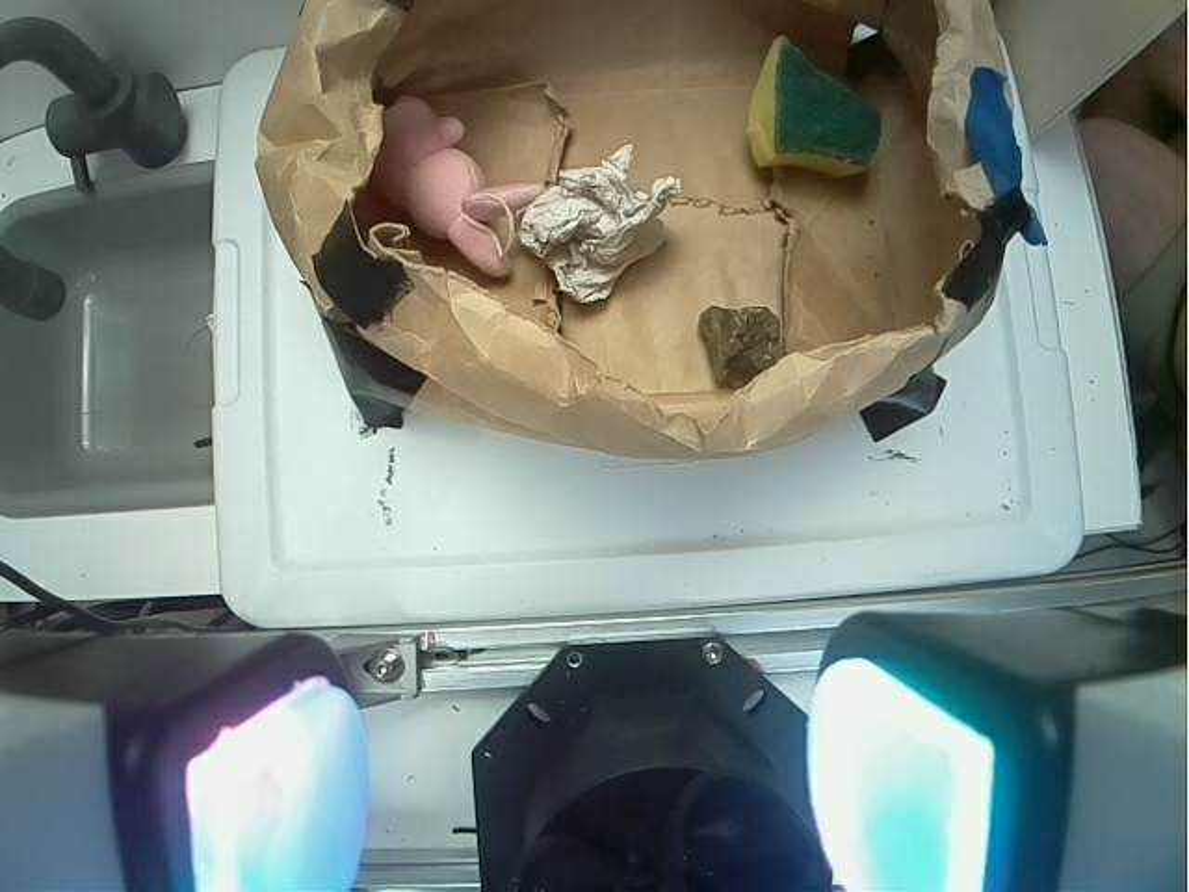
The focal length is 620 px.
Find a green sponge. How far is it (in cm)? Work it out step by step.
Position in the image: (812, 108)
Opposite edges: (752, 100), (879, 116)
Span in pixels = sqrt((879 - 752)^2 + (116 - 100)^2) = 128 px
Real span: about 5.6 cm
Distance from the camera = focal length * real span / span in pixels = 620 * 5.6 / 128 = 27.1 cm
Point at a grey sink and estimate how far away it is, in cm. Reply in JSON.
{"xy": [104, 363], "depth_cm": 39.0}
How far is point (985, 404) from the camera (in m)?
0.287
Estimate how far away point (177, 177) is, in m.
0.338
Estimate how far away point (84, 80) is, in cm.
27.4
